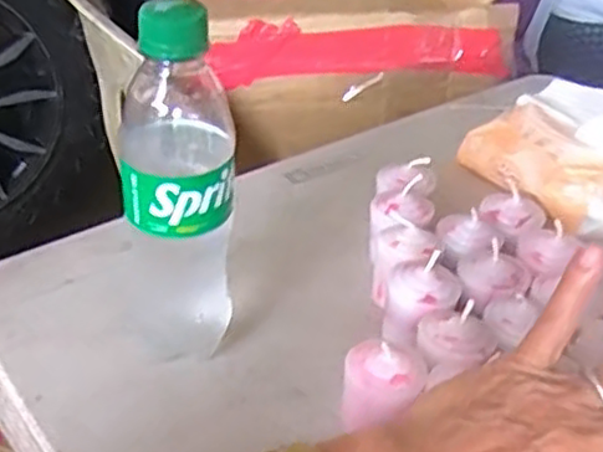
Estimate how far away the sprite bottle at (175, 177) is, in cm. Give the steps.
Opposite edges: (175, 0), (175, 359)
Real size: about 18.3 cm
Size in the image = 359 - 0 = 359 px
Focal length: about 790 px
Distance from the camera = focal length * real size / size in the image = 790 * 18.3 / 359 = 40.3 cm
